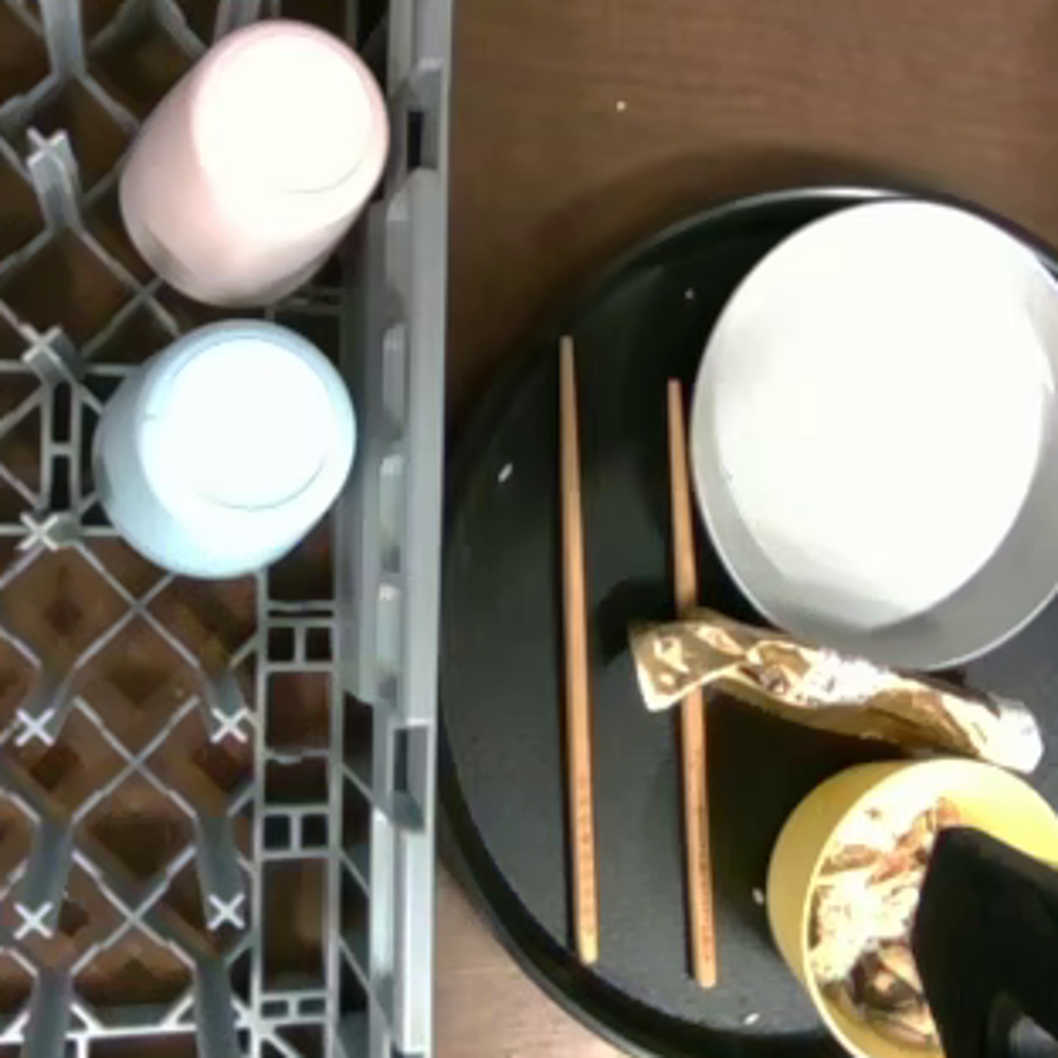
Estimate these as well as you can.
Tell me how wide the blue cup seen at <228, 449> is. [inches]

about 3.0 inches

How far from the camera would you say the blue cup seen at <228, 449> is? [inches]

about 11.0 inches

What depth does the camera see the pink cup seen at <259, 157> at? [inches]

about 11.8 inches

